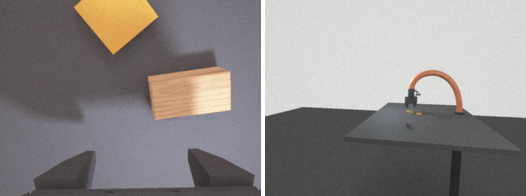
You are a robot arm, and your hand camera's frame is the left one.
[request] In this image, is the spot at x=95, y=170 over 10 inches away from the camera?
[reply] no
[request] In this image, is the tile at x=116, y=10 over 10 inches away from the camera?
[reply] no
[request] In this image, is the block at x=190, y=92 over 3.4 inches away from the camera?
[reply] yes
